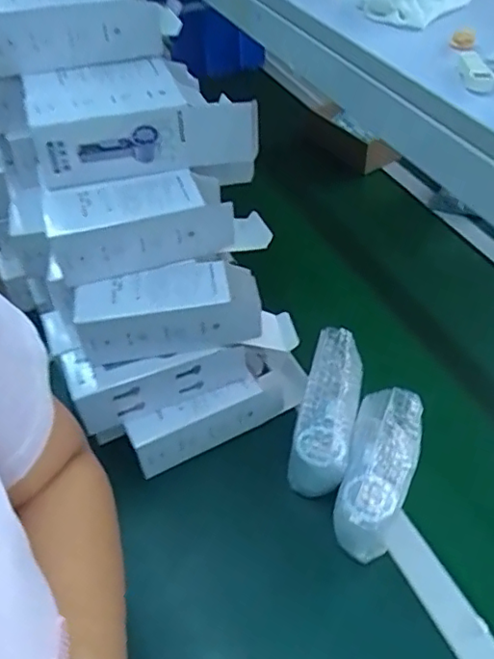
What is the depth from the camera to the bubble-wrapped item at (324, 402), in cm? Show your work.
Edges: (344, 328), (310, 497)
Physical size parallel to the image plane ≈ 21.3 cm
Apparent size = √((344 - 310)² + (497 - 328)²) = 172 px
Focal length ≈ 600 px
Depth = focal length × physical size / apparent size = 600 × 21.3 / 172 = 74.3 cm
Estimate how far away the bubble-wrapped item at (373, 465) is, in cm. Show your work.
Edges: (401, 388), (356, 561)
Physical size parallel to the image plane ≈ 21.1 cm
Apparent size = √((401 - 356)² + (561 - 388)²) = 179 px
Depth = focal length × physical size / apparent size = 600 × 21.1 / 179 = 70.7 cm
